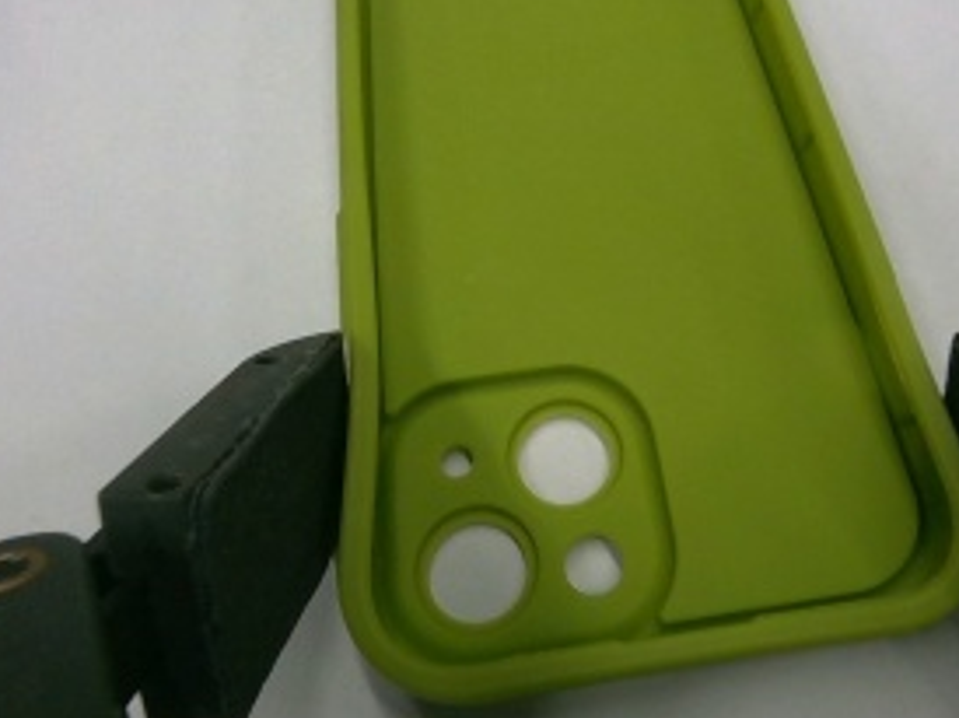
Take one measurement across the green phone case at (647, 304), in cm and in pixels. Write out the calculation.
True size: about 6.9 cm
Edges: (343, 306), (899, 303)
Size in pixels = sqrt((899 - 343)^2 + (306 - 303)^2) = 556 px
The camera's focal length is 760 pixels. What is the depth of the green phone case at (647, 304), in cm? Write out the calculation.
Distance = focal length * true size / size in pixels = 760 * 6.9 / 556 = 9.4 cm
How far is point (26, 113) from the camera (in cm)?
13.0
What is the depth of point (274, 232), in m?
0.12
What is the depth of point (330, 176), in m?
0.12
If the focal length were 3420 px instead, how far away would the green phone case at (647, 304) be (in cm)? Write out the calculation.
Distance = focal length * true size / size in pixels = 3420 * 6.9 / 556 = 42.4 cm
